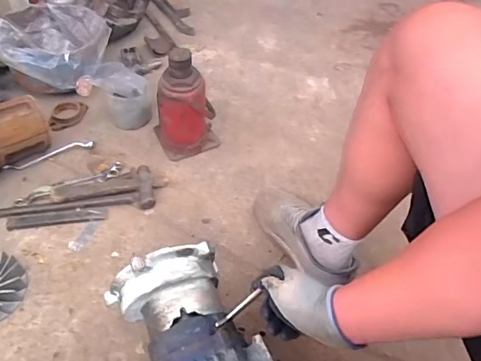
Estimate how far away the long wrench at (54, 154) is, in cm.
107.0
